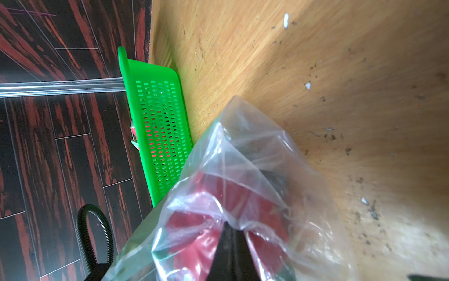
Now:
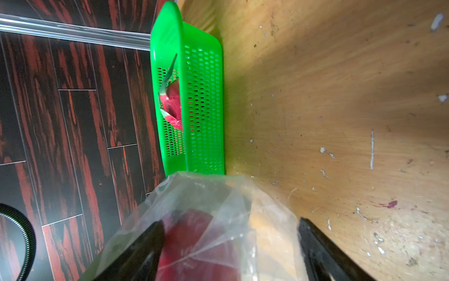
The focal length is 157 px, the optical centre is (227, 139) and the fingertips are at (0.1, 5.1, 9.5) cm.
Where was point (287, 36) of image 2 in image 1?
[211, 56]
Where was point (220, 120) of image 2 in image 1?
[186, 142]
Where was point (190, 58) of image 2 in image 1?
[142, 91]
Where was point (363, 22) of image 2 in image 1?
[247, 33]
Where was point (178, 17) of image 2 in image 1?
[123, 58]
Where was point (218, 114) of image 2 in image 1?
[182, 136]
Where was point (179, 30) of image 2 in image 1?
[125, 68]
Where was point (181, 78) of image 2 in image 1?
[133, 109]
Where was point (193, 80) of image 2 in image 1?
[148, 109]
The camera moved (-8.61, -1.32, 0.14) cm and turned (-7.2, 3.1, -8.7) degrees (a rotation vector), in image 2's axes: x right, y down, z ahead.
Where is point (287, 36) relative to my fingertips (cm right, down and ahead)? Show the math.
Match in image 1: (211, 56)
Lens distortion: small
Corrected for the turn = (211, 56) rotated by (7.2, -3.1, 8.7) degrees = (216, 26)
Disparity in x = 216 - 287 = -71 px
Pixels from centre = 216 - 227 = -11 px
Depth = (focal length * move right - pixels from centre * move ahead) / disparity = (157 * (-8.61) - (-11) * 0.14) / (-71) = (-1351.77 - (-1.54)) / (-71) = -1350.23 / (-71) = 19.0 cm
Right of the camera ~ 7.3 cm
Down from the camera ~ -11.6 cm
From the fingertips = (right, down, depth) - fingertips = (7.3, -11.6, 19.0) - (0.1, 5.1, 9.5) = (7.2, -16.7, 9.5) cm
Is that point where the fingertips would close? no
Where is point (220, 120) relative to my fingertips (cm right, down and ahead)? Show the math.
Match in image 1: (186, 142)
Lens distortion: small
Corrected for the turn = (186, 142) rotated by (7.2, -3.1, 8.7) degrees = (178, 115)
Disparity in x = 178 - 220 = -42 px
Pixels from centre = 178 - 227 = -49 px
Depth = (focal length * move right - pixels from centre * move ahead) / disparity = (157 * (-8.61) - (-49) * 0.14) / (-42) = (-1351.77 - (-6.86)) / (-42) = -1344.91 / (-42) = 32.0 cm
Right of the camera ~ -1.4 cm
Down from the camera ~ -3.5 cm
From the fingertips = (right, down, depth) - fingertips = (-1.4, -3.5, 32.0) - (0.1, 5.1, 9.5) = (-1.5, -8.6, 22.5) cm
Is that point where the fingertips would close? no
